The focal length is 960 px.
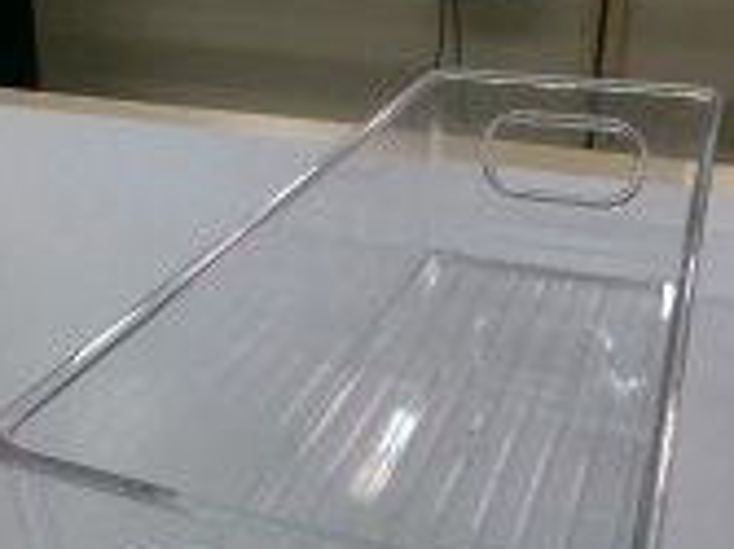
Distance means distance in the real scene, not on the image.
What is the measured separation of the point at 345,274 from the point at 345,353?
0.029 metres

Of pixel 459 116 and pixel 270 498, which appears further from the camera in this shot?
pixel 459 116

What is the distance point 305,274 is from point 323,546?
13.7cm

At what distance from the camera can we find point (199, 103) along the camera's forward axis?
1.788 metres

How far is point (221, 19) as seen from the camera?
1.696 m

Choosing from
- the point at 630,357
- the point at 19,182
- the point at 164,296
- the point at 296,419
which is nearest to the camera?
the point at 164,296

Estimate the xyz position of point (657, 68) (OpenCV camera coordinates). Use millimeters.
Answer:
(441, -318, 1521)

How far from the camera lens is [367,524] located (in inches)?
9.56

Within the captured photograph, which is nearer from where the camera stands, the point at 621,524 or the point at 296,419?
the point at 621,524

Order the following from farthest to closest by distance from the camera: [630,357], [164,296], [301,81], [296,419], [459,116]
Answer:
1. [301,81]
2. [459,116]
3. [630,357]
4. [296,419]
5. [164,296]

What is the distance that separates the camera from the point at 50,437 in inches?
6.22

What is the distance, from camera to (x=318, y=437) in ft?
0.896

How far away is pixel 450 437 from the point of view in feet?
0.909

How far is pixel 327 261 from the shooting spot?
273mm

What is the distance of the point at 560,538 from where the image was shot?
0.241m

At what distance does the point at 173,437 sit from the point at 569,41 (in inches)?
56.50

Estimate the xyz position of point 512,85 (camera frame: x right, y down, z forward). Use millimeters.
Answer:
(50, -67, 346)

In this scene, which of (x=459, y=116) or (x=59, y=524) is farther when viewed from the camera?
(x=459, y=116)

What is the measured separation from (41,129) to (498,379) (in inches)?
13.72

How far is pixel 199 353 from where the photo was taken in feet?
0.680

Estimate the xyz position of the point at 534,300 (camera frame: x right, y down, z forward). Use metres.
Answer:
(0.059, 0.010, 0.348)

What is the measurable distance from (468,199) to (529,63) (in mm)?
1255

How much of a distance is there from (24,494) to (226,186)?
0.318 m
